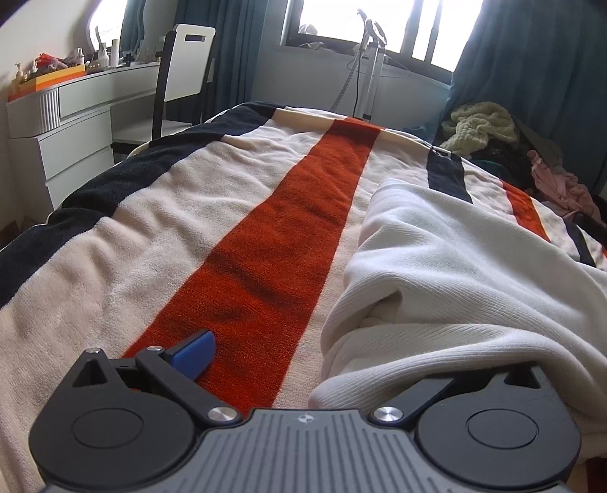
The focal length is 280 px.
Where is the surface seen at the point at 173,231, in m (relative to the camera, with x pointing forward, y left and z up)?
(0.236, 0.121, 0.031)

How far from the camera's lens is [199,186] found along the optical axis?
0.30 m

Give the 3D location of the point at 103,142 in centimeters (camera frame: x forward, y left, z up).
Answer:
(85.2, 83.3, 50.3)

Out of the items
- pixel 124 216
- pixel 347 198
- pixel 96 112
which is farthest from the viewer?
pixel 96 112

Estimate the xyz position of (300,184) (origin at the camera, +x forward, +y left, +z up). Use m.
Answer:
(0.356, 0.011, 0.105)

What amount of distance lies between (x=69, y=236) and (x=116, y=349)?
0.14 metres

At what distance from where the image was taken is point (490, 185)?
1.900 ft

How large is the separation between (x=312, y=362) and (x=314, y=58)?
1.82 metres

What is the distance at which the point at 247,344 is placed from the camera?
0.593 feet

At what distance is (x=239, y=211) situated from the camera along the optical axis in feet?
0.92

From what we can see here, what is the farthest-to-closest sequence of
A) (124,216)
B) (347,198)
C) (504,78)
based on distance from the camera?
1. (504,78)
2. (347,198)
3. (124,216)

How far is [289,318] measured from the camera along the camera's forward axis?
0.21 m

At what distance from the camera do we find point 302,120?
546 mm

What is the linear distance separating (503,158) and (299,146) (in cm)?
117.6

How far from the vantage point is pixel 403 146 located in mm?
574

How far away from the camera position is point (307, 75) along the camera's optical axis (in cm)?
148.3

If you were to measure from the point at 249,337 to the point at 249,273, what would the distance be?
59 mm

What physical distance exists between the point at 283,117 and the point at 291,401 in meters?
0.56

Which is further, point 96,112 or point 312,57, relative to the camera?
point 312,57

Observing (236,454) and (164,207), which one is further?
(164,207)

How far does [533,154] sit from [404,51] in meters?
1.01

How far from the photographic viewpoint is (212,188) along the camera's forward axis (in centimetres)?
30.5
